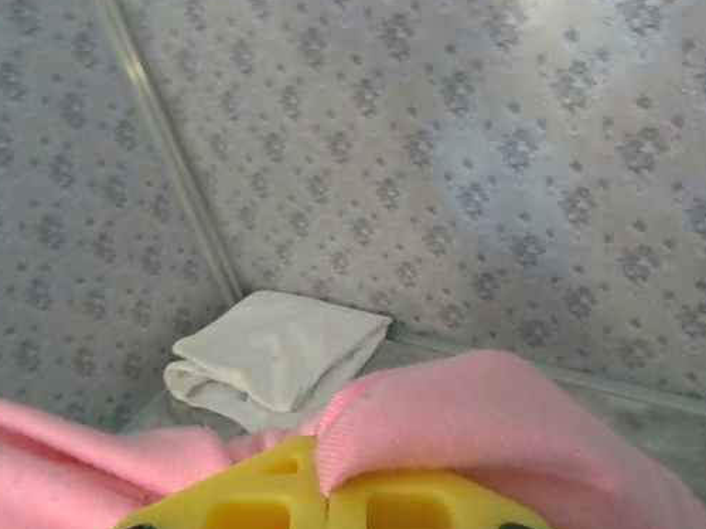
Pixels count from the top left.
Find the depth of the spot at (153, 266). I need it in m.
0.889

Is the camera closer to the spot at (392, 180) than to the spot at (177, 217)? Write 1 for yes and 0 for no.
1

Estimate how far from the lens the spot at (187, 36) is. I need it in m.
0.744

The spot at (443, 242) is less than 0.38 meters from camera, true? Write 1 for yes and 0 for no.
0

Camera distance of the spot at (251, 224) in m?
0.918

What's the as-the-crow-flies distance from the spot at (177, 217) to the spot at (251, 224) in m?
0.126

does the spot at (643, 176) exceed 1.1 meters in distance from the camera
Write 1 for yes and 0 for no.
0

